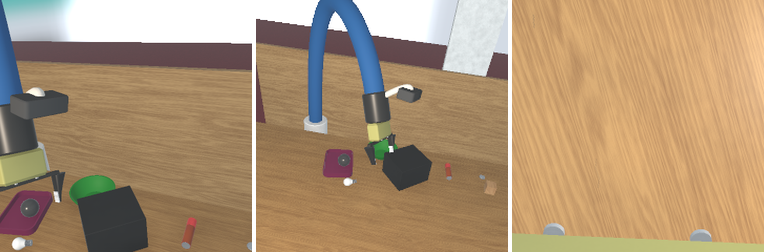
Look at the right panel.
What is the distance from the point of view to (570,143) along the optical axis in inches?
12.44

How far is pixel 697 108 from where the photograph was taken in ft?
1.109

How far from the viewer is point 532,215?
31.3 cm

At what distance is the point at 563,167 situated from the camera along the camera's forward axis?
316 mm

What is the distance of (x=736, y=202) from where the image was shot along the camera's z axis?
13.84 inches

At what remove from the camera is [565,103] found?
0.313 meters

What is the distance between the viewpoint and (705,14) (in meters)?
0.334

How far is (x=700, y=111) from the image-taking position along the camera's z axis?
13.34 inches

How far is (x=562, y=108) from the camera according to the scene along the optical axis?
313 mm
